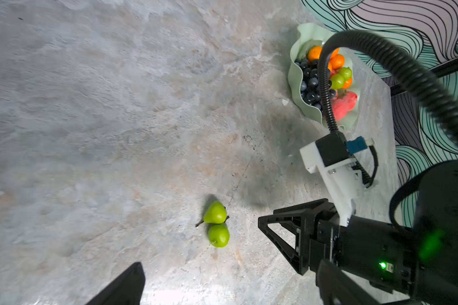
Query: Along the gripper's pointing direction, would the pears seen at (216, 219) lie beyond a 34cm advance?
Result: no
Query: I'm the arm. In my wrist camera, how far is the mint fruit bowl seen at (294, 53) above or below where I'm pointing? Roughly is fine.
Result: up 11cm
Query: In the direction the gripper is pointing, how far off is the mint fruit bowl seen at (294, 53)? Roughly is fine.
Result: 35cm
Query: What left-right shift would put the TCP in line with the pears seen at (216, 219)? Roughly is fine.
Result: left 2cm
Query: How far does the mint fruit bowl seen at (294, 53) sit to either side of the jaws? Roughly is fine.
Result: right 13cm
